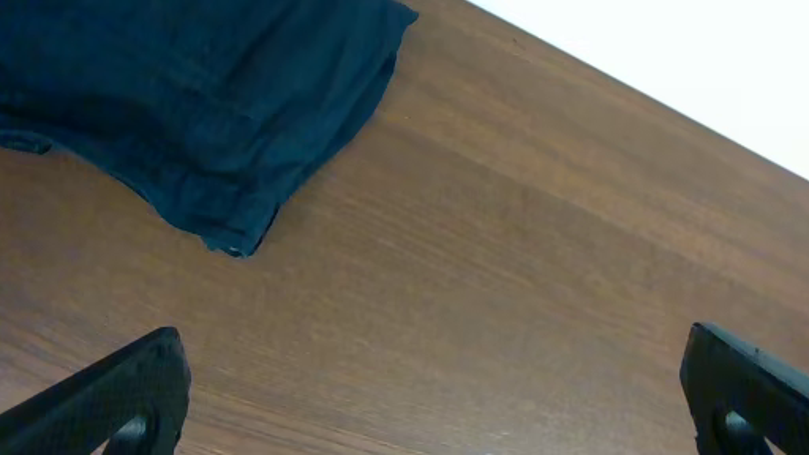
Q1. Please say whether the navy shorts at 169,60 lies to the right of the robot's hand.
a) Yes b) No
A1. b)

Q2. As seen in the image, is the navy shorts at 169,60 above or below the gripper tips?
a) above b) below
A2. a)

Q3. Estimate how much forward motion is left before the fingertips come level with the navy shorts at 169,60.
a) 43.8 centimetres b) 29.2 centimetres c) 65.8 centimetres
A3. b)

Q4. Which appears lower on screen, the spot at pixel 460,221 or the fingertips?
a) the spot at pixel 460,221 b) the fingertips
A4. b)

